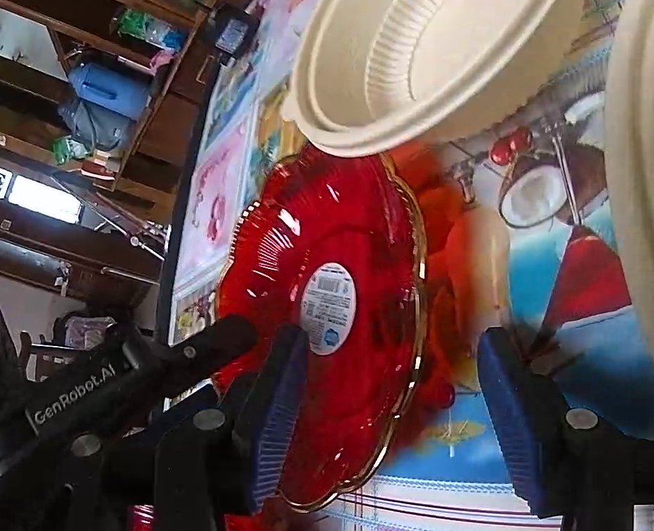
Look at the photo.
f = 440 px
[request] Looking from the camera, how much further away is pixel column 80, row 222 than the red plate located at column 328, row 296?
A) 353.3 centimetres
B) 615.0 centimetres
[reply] A) 353.3 centimetres
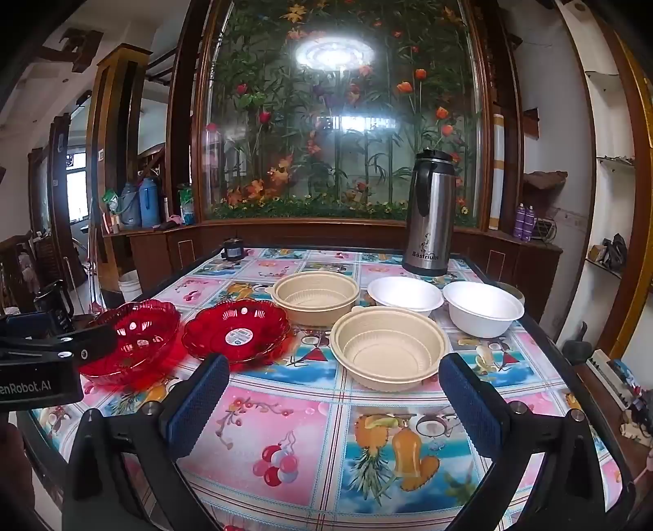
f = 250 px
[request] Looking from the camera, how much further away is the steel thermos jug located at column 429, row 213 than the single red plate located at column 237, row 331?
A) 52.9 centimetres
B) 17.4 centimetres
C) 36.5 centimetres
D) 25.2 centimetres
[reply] B) 17.4 centimetres
